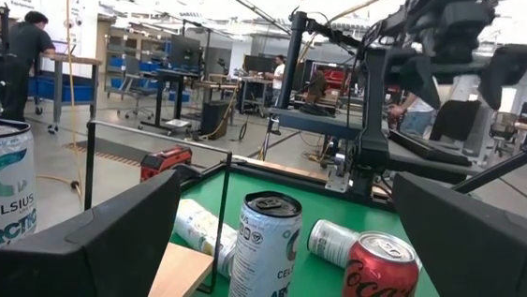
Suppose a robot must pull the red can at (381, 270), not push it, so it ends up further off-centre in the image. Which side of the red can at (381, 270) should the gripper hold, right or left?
Right.
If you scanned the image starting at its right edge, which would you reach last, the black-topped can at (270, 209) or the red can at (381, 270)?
The black-topped can.
